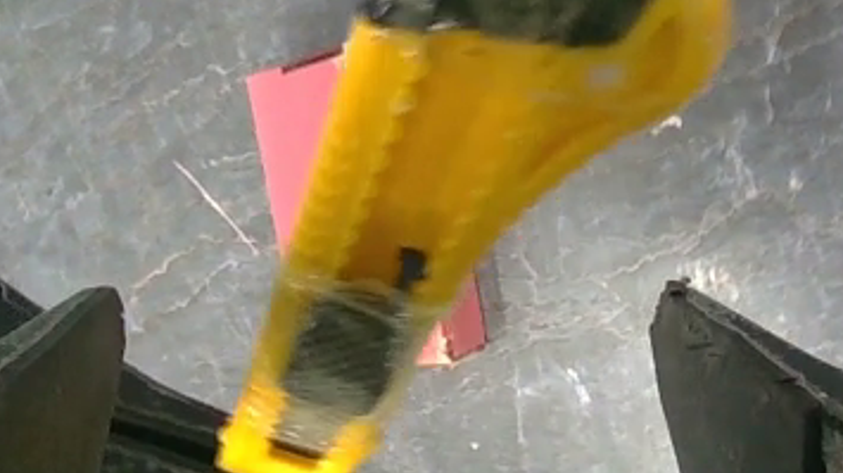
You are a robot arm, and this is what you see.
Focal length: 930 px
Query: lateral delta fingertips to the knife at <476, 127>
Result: right 0.010 m
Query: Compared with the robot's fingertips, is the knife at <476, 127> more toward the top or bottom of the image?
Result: top
